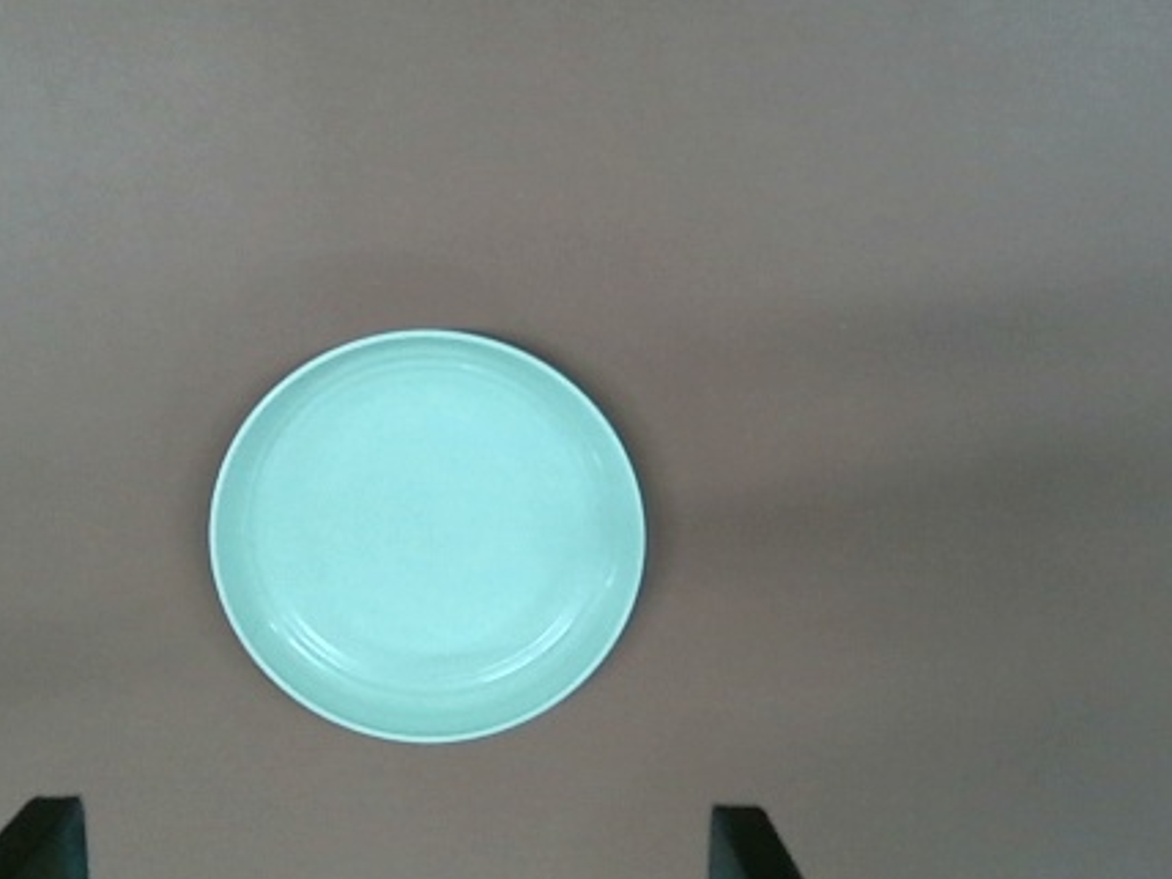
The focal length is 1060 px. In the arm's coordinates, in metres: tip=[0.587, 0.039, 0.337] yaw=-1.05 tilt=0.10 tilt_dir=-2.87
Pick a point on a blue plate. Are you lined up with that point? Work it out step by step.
Blue plate: pixel (431, 540)
Where the gripper would land: (464, 417)
Gap right in the picture ≈ -0.017 m
Gap up in the picture ≈ -0.060 m
Picture right, in the arm's axes = (cos(yaw), sin(yaw)) = (cos(-1.05), sin(-1.05)) = (0.498, -0.867)
Picture up, in the arm's axes = (-sin(yaw), cos(yaw)) = (0.867, 0.498)
Move = gap right · picture right + gap up · picture up = -0.017 · (0.498, -0.867) + (-0.060) · (0.867, 0.498) = (-0.060, -0.015) m
Goal = tip + move = (0.587, 0.039) + (-0.060, -0.015) = (0.527, 0.024) m
Length of the move = √((-0.060)² + (-0.015)²) = 0.062 m
Lined up (within 0.02 m)? 0.062 ≥ 0.02, so no
